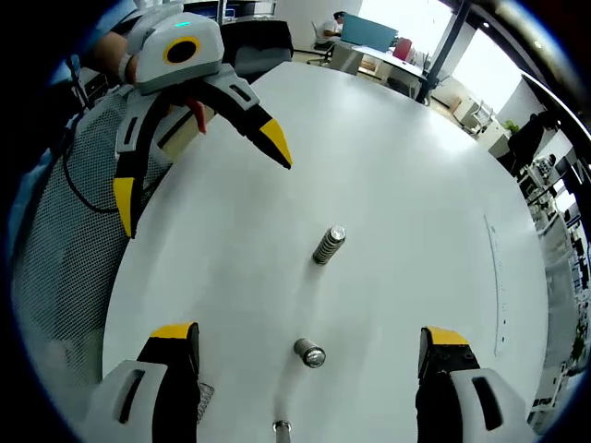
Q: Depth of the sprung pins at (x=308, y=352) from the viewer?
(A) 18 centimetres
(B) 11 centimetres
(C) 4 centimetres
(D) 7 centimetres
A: (B)
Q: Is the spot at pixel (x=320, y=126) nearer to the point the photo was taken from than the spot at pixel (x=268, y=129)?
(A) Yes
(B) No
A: (B)
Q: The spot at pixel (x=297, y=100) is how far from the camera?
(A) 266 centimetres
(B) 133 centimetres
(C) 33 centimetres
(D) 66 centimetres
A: (C)
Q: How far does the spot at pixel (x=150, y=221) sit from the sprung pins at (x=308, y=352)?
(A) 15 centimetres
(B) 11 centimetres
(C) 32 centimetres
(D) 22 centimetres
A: (D)
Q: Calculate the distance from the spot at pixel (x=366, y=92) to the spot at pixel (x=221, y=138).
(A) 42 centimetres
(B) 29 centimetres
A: (A)
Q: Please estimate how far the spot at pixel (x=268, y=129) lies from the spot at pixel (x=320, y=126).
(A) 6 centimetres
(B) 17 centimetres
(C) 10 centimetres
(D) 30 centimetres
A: (B)
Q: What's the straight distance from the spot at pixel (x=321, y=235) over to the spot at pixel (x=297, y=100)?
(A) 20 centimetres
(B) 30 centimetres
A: (B)
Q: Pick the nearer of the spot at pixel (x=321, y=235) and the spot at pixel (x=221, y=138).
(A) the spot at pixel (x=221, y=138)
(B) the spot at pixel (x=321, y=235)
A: (B)
